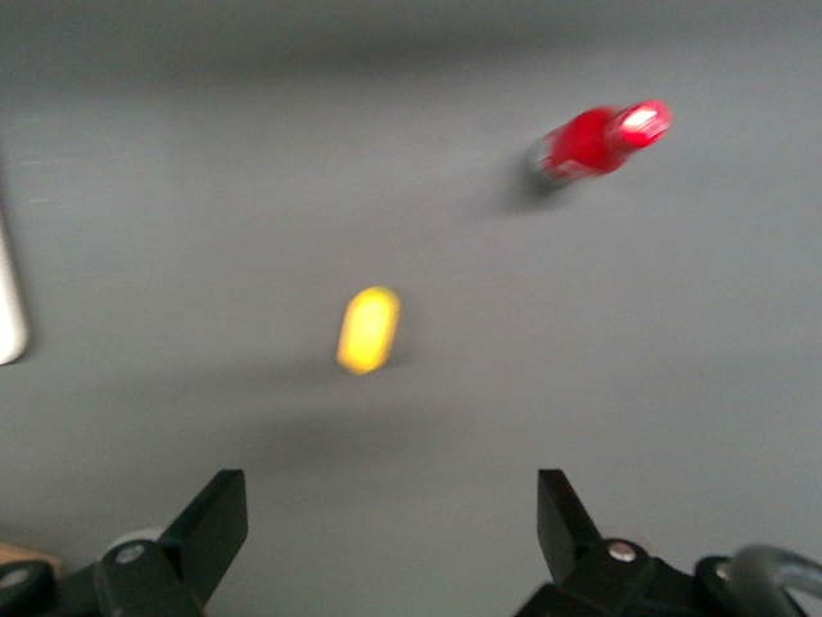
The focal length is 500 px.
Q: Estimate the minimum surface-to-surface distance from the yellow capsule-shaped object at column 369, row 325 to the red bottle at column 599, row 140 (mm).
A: 179 mm
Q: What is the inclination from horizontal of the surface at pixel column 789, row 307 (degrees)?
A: 0 degrees
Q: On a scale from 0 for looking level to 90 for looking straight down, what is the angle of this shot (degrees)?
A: 80 degrees
